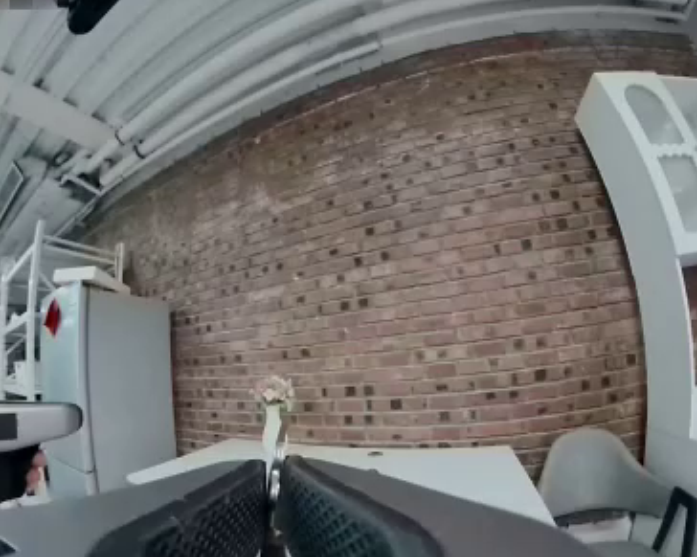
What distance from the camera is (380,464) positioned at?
0.922 metres

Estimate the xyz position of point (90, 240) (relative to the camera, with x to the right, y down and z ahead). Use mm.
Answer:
(-2274, -423, 1971)

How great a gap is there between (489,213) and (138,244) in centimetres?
212.8

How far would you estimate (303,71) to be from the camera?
1.418 meters

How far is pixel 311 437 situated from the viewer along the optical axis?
1163mm

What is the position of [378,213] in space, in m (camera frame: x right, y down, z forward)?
(0.136, -0.290, 1.323)

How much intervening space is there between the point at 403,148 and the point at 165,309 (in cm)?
150.1

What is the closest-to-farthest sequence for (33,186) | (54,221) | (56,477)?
(56,477) → (33,186) → (54,221)

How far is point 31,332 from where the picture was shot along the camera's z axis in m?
0.951

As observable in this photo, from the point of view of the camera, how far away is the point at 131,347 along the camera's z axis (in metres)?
1.128

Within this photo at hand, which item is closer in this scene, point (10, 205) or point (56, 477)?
point (56, 477)

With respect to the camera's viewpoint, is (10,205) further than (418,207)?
Yes

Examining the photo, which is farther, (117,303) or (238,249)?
(238,249)

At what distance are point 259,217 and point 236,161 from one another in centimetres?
45.6

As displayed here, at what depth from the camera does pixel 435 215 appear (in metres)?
1.259

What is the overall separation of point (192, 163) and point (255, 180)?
613 millimetres

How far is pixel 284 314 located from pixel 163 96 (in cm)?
143.7

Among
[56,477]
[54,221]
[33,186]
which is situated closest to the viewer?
[56,477]

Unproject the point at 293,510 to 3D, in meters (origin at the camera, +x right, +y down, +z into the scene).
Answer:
(-0.016, 0.083, 0.085)

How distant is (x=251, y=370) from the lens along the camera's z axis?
1.304 m

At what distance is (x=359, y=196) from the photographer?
136.4 cm

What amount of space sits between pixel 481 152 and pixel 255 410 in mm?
1582

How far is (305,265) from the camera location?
1355 millimetres
